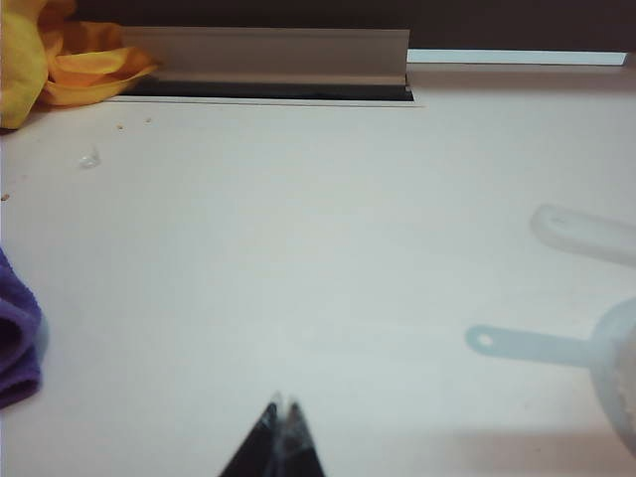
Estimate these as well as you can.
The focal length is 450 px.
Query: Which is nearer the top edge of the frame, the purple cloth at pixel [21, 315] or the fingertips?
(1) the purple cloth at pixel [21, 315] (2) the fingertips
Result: 1
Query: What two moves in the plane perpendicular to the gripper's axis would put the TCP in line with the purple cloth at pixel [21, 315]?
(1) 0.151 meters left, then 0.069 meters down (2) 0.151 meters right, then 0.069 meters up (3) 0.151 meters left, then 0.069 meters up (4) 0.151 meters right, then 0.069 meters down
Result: 1
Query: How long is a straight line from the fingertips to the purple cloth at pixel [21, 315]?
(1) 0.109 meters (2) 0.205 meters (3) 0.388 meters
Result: 2
